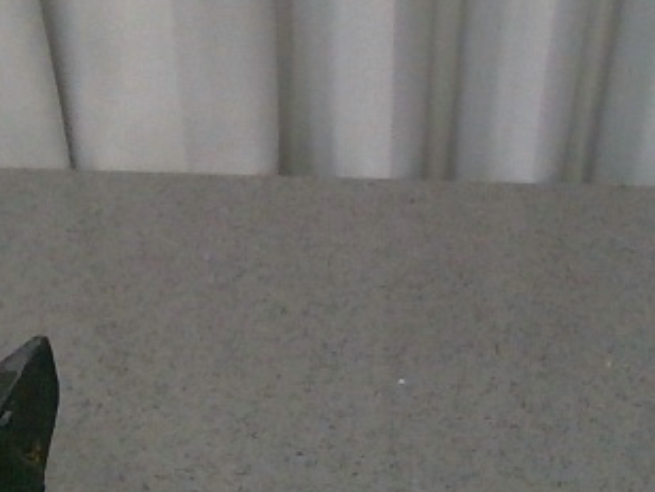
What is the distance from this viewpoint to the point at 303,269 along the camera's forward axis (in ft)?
1.95

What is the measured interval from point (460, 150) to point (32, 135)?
1.172 feet

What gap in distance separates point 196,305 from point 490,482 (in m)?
0.22

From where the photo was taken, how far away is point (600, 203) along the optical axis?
0.67m

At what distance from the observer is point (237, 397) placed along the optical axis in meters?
0.50

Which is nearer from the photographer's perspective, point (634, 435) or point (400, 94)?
point (634, 435)

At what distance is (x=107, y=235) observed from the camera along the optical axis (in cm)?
62.8

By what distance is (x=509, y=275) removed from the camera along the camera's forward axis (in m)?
0.59

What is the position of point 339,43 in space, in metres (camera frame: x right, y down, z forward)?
(0.009, -0.155, 0.638)

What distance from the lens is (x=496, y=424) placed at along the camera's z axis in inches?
18.93

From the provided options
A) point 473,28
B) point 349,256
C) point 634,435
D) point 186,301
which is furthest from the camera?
point 473,28

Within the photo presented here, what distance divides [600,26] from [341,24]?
0.20 meters

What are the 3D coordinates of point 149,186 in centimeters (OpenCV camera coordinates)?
(-14.4, -4.9, 68.3)

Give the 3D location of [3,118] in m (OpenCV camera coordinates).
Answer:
(-0.264, -0.104, 0.679)

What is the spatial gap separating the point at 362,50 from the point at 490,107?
12.1 centimetres

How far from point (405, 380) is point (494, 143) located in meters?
0.27

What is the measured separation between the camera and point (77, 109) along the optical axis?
68.8cm

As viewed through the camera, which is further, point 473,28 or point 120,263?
point 473,28

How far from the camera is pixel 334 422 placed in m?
0.48

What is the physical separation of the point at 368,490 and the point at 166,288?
208 mm

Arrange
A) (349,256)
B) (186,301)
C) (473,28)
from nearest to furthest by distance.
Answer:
(186,301)
(349,256)
(473,28)

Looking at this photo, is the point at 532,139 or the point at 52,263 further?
the point at 532,139

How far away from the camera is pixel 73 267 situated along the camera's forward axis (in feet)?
1.96
